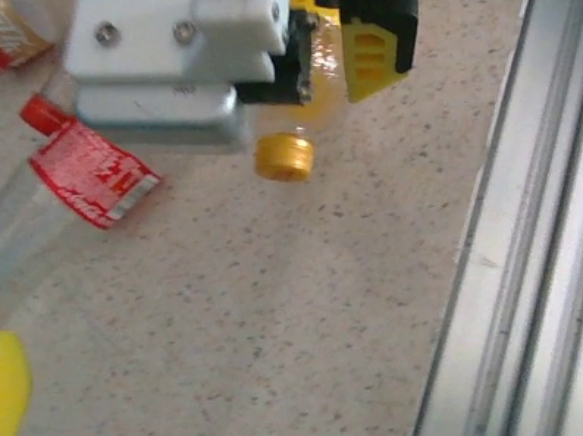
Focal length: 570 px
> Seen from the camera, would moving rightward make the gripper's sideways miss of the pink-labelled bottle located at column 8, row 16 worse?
yes
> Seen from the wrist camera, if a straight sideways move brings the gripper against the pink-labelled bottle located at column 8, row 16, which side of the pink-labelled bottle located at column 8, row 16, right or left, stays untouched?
left
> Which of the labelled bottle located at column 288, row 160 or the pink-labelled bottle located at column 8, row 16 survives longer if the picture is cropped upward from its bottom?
the pink-labelled bottle
